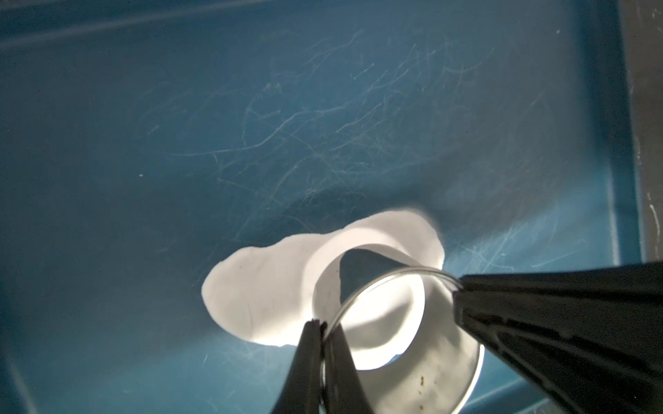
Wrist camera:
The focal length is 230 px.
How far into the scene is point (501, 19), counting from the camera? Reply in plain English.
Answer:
The depth is 13.9 cm.
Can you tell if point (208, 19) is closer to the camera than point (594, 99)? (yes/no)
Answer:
yes
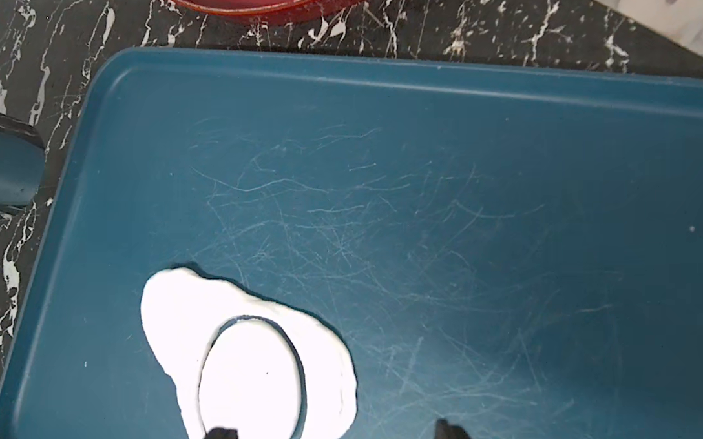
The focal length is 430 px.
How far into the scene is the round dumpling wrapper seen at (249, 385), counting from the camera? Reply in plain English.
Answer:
The depth is 21.7 cm.
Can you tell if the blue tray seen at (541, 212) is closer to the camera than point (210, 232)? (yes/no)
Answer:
yes
